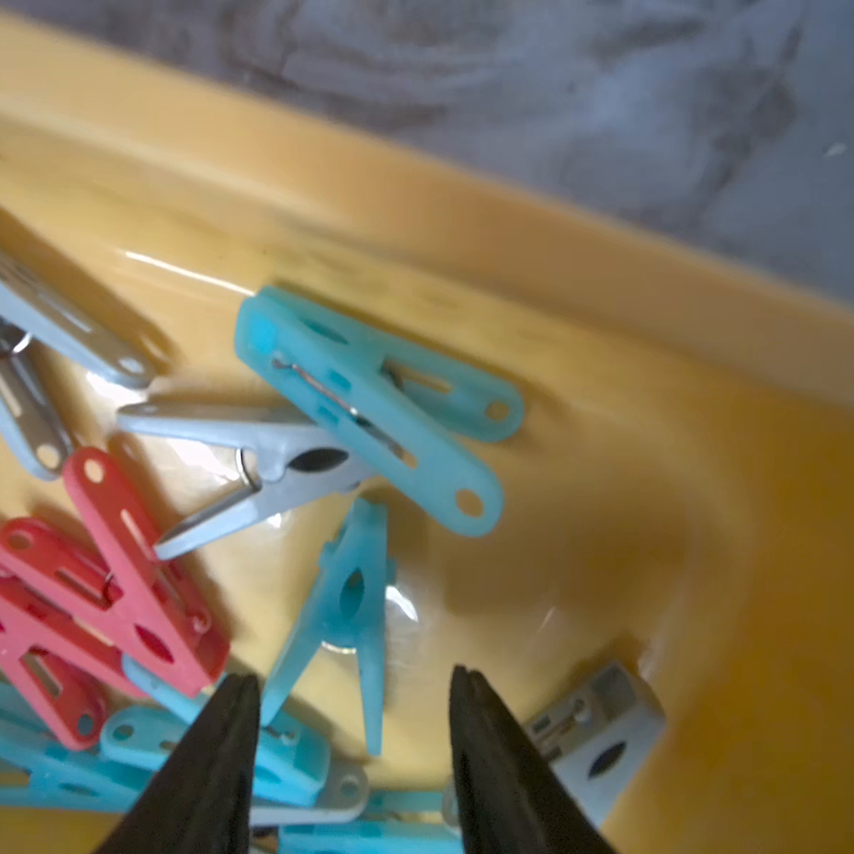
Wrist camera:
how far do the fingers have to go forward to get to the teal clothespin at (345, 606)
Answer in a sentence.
The axial distance from the jaws to the teal clothespin at (345, 606) is 1.3 cm.
